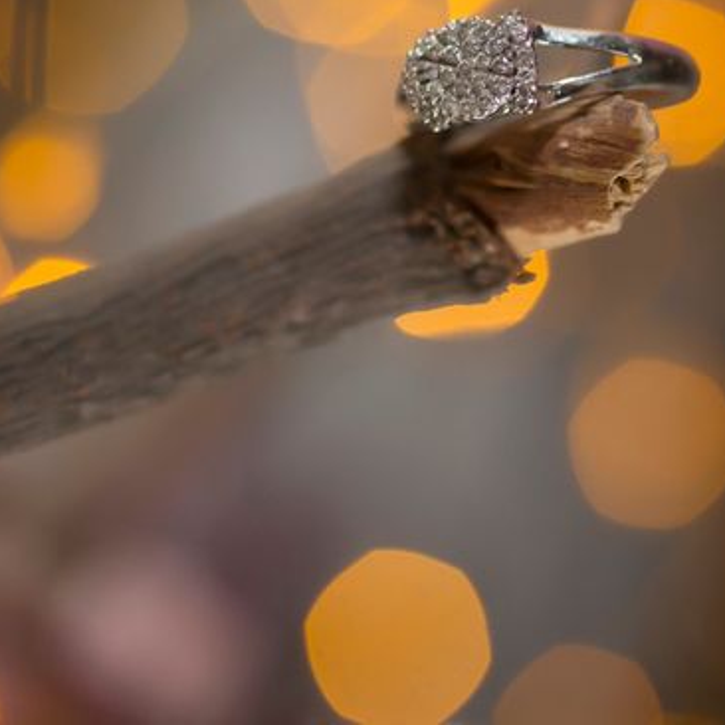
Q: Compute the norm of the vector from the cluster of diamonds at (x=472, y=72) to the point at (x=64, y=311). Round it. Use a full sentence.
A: The distance from the cluster of diamonds at (x=472, y=72) to the point at (x=64, y=311) is 0.03 meters.
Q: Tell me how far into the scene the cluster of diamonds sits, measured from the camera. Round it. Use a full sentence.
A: Measured from the camera, the cluster of diamonds is 0.12 meters away.
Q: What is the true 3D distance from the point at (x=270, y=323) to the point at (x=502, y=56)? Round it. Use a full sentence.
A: From the point at (x=270, y=323) to the point at (x=502, y=56) it is 0.03 meters.
